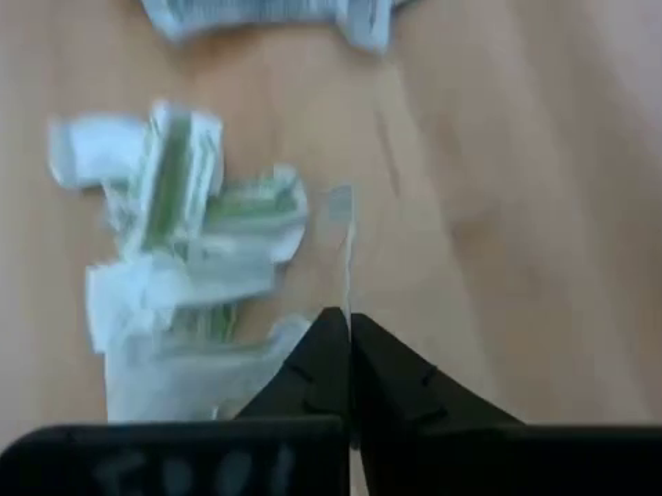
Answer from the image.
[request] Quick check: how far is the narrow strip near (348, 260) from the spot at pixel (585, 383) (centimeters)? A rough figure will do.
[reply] Around 8 cm.
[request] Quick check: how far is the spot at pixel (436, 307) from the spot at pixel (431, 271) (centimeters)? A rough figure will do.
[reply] Around 1 cm.
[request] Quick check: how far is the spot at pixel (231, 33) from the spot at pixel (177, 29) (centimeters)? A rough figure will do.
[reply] Around 2 cm.
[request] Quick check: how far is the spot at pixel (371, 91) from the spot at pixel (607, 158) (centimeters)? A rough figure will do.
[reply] Around 8 cm.
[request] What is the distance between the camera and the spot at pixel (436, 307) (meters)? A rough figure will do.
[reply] Close to 0.14 m.
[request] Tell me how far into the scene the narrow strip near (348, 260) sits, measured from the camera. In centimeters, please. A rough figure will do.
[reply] The depth is 14 cm.
